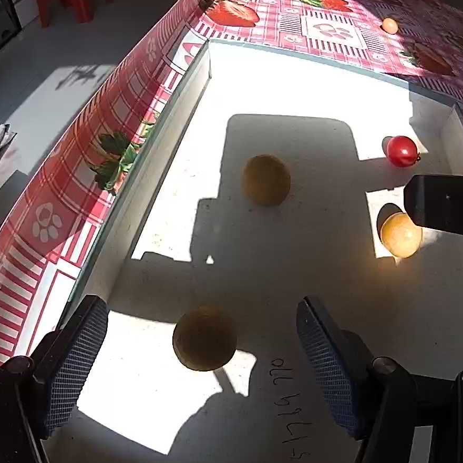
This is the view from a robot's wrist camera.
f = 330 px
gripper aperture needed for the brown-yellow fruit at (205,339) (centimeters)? My estimate is 2.6 centimeters.
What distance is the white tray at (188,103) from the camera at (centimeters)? The depth is 20.8 centimeters.
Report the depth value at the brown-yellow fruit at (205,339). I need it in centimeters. Looks like 11.9 centimeters.
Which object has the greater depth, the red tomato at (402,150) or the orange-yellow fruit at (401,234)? It's the red tomato.
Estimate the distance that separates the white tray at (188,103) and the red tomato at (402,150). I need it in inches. The distance is about 5.7 inches.
